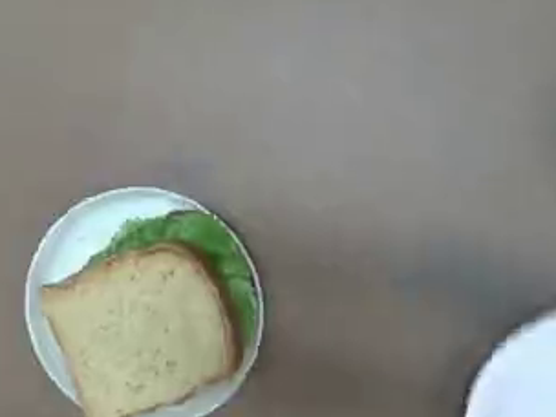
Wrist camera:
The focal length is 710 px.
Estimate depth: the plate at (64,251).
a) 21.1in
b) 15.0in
a
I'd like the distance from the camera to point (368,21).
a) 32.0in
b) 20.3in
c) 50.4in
b
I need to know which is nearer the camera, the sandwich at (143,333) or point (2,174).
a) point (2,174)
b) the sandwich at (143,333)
b
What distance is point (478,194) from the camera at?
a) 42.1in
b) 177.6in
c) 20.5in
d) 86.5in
c
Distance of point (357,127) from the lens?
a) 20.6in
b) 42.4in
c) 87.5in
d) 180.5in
a
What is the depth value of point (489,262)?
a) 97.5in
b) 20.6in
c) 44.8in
b
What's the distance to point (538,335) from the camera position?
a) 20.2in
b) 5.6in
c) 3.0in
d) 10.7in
a
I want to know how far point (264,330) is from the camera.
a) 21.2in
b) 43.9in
a
